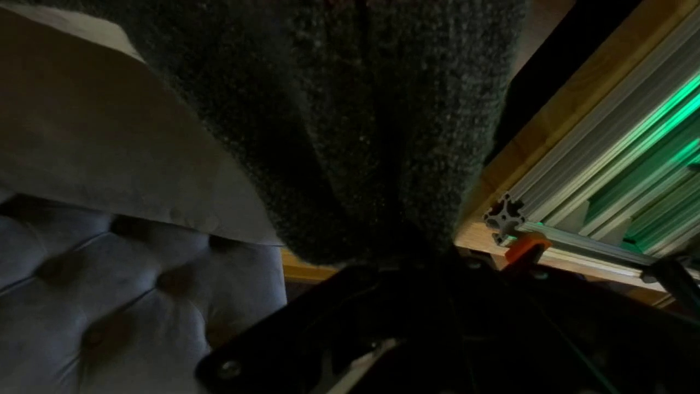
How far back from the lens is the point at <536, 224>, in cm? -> around 35.7 cm
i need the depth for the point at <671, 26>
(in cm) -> around 27.8 cm
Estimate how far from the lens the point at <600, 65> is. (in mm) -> around 312 mm
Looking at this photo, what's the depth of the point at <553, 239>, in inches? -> around 14.9 in
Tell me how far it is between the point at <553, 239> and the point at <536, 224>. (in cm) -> around 3.7 cm
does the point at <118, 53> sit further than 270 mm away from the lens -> yes
